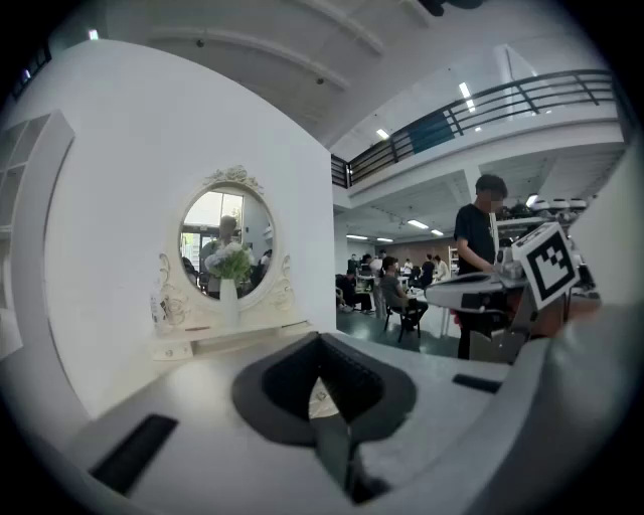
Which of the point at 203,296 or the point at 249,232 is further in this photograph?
the point at 249,232

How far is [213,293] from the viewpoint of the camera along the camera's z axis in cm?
61.2

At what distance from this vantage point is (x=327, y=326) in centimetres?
101.4

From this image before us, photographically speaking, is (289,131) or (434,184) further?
(434,184)

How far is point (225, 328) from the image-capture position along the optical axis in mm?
552

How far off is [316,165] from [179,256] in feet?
3.433

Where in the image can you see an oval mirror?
(228, 235)

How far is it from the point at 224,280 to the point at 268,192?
1.660 ft

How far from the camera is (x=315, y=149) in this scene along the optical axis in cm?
105.1

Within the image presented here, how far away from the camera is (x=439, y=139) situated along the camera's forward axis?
189.1cm

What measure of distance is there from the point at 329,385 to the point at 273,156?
3.468 ft

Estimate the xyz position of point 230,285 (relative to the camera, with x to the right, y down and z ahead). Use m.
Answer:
(-0.372, 0.114, 0.574)

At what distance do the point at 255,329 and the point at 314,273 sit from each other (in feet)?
1.647

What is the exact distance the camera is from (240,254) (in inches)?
23.26

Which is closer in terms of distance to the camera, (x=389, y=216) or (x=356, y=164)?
(x=356, y=164)

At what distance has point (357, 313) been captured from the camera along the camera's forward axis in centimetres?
343.1

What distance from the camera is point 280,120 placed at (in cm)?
84.5

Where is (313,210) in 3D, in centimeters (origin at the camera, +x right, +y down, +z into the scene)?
(-4.8, -31.9, 99.9)
